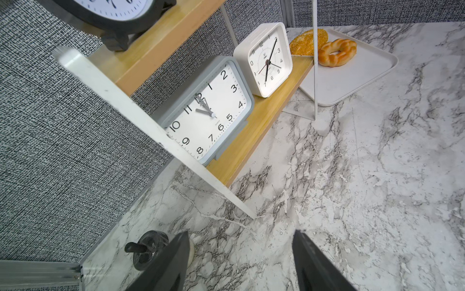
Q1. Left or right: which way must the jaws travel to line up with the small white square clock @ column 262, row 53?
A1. right

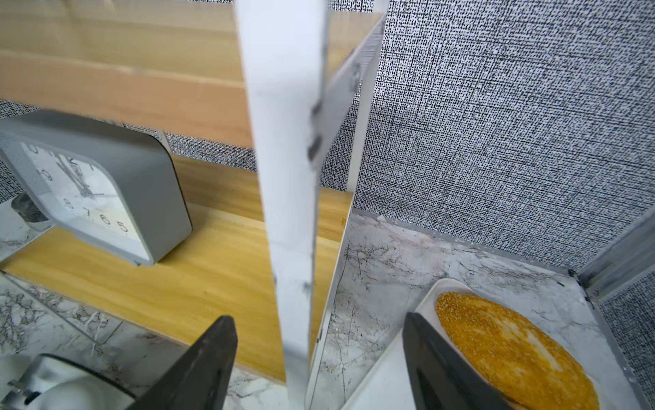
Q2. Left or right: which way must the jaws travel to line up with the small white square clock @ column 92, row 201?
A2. left

